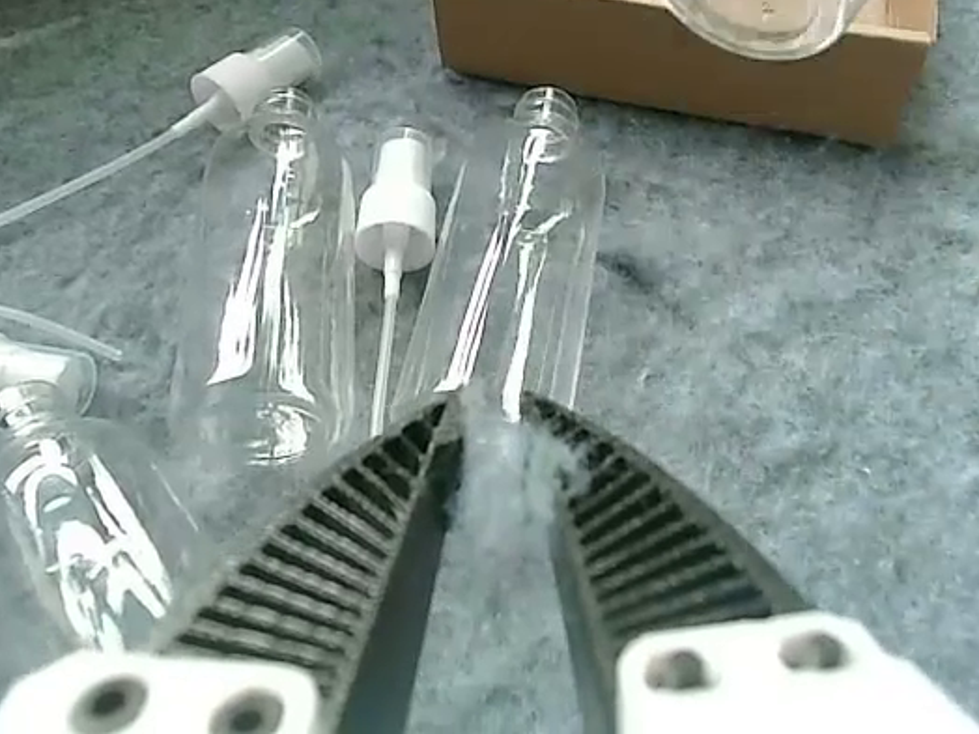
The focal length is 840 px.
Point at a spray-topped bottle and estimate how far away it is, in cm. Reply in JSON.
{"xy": [266, 361], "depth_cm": 22.8}
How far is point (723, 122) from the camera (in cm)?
28.1
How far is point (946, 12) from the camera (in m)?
0.316
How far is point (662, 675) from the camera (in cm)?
7.7
